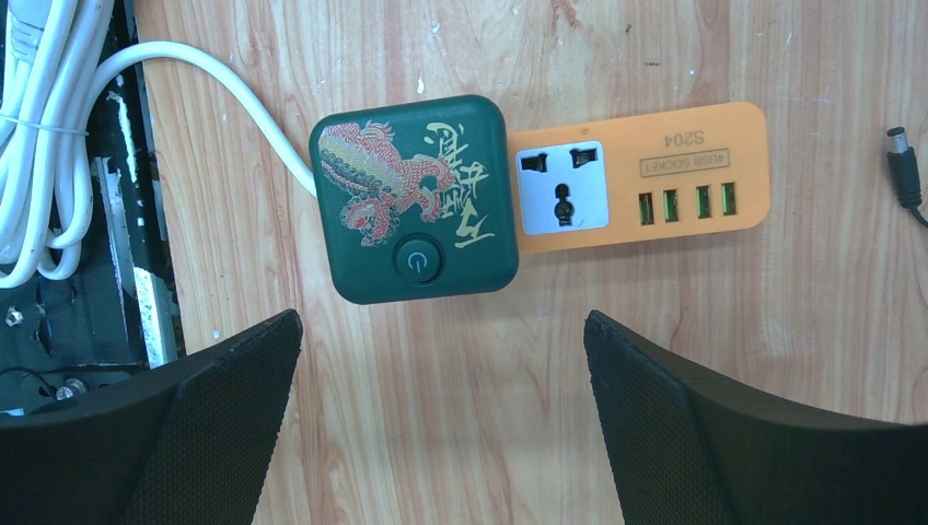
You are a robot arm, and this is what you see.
> Making a two-panel strip of the orange plastic power strip and the dark green cube-shaped plug at [410, 159] arranged as they are in the photo, which panel goes on the left, the dark green cube-shaped plug at [410, 159] or the orange plastic power strip?
the dark green cube-shaped plug
> Suppose the picture is reflected across a vertical line. Would the dark green cube-shaped plug at [410, 159] then sit to the left or right of the orange plastic power strip?
right
